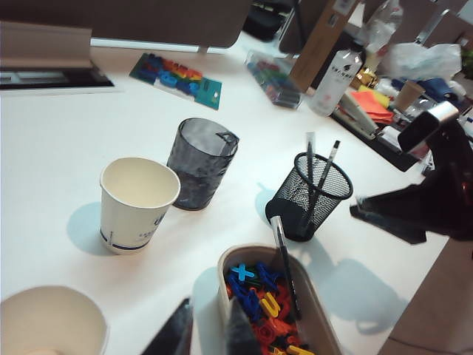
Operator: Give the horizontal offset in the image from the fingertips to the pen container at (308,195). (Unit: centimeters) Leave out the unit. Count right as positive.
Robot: 9.3
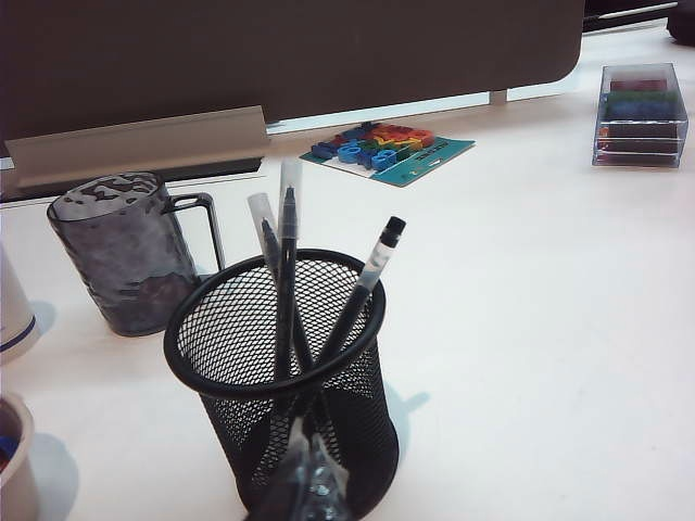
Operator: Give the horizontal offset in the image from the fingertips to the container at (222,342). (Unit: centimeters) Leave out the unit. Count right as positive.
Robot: -5.6
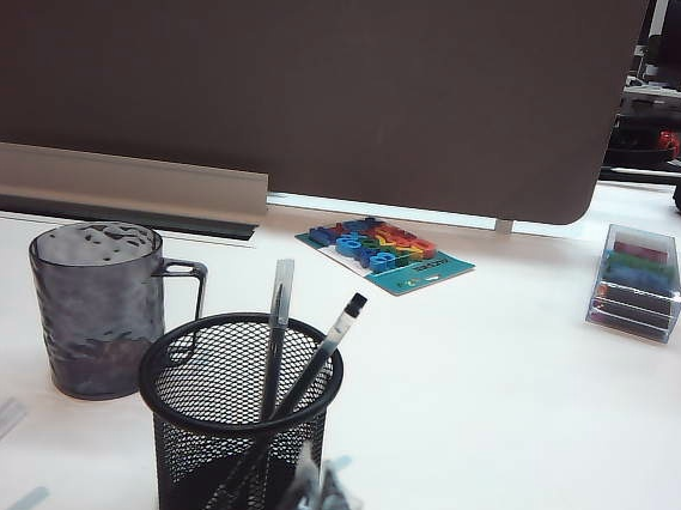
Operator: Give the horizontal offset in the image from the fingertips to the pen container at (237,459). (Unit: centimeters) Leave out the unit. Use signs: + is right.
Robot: -4.7
